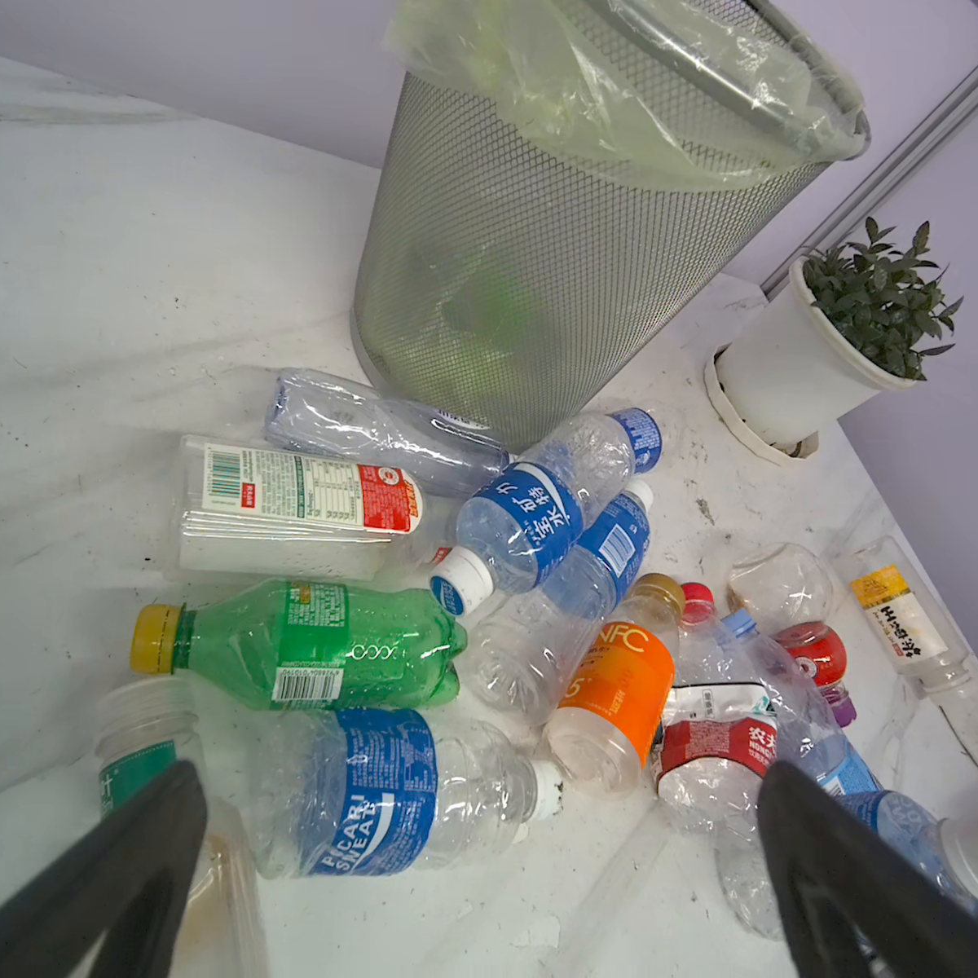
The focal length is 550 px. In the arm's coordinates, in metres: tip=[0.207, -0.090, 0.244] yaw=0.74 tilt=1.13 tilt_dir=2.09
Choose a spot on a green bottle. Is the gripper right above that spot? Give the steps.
Green bottle: pixel (311, 649)
Going straight down, the gripper lands at: (296, 860)
Error right in the image ≈ -0.010 m (measured parallel to the ground, though from here the point appears right of the landing spot)
Error up in the image ≈ 0.080 m
Image right, in the arm's axes = (cos(yaw), sin(yaw)) = (cos(0.74), sin(0.74)) = (0.738, 0.674)
Image up, in the arm's axes = (-sin(yaw), cos(yaw)) = (-0.674, 0.738)
Move = error right × image right + error up × image up = -0.010 × (0.738, 0.674) + 0.080 × (-0.674, 0.738) = (-0.061, 0.052) m
Goal = tip + move = (0.207, -0.090) + (-0.061, 0.052) = (0.146, -0.038) m
Length of the move = √((-0.061)² + 0.052²) = 0.080 m
Lined up (within 0.02 m)? 0.080 ≥ 0.02, so no
